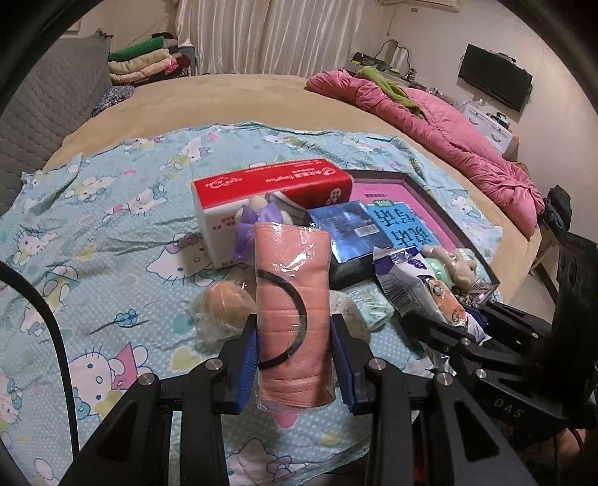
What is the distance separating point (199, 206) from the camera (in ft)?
0.69

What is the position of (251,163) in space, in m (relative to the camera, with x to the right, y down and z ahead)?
(-0.088, -0.191, 0.412)

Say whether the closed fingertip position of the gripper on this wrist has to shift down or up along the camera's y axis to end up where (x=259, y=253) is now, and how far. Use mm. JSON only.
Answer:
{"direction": "up", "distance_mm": 38}

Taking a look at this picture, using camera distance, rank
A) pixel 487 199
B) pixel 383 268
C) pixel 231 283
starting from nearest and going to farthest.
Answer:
pixel 383 268 → pixel 231 283 → pixel 487 199

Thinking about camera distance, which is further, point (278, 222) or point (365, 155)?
point (365, 155)

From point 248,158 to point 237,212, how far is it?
0.880ft

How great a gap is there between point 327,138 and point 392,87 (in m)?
0.81

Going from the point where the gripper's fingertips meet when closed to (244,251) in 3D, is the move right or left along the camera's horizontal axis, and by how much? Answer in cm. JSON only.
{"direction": "left", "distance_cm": 4.4}

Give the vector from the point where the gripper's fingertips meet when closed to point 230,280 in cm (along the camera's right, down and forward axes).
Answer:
(-5.9, -1.7, 6.8)

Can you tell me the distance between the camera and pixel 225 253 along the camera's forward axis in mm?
239

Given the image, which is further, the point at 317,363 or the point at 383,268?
the point at 383,268

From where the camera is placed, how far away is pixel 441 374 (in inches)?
2.62

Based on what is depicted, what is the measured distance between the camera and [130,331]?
0.18 m

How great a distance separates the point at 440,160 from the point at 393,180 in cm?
47.5

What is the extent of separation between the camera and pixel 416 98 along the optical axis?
87.5 cm

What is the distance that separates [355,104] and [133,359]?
122.9cm

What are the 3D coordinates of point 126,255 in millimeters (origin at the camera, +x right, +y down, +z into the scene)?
(-220, -8, 237)

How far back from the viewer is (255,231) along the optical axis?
0.373 feet

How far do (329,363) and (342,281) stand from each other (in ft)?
0.48

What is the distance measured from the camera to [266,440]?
0.495 ft

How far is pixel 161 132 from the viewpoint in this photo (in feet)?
1.49

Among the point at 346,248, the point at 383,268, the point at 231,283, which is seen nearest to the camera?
the point at 383,268

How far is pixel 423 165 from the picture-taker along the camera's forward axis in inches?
22.14

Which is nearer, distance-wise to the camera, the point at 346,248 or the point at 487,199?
the point at 346,248

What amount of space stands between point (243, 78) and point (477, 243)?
1.51 m

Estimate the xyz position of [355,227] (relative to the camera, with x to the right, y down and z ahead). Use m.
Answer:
(0.064, -0.037, 0.240)

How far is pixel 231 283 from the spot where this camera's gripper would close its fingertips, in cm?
8.9
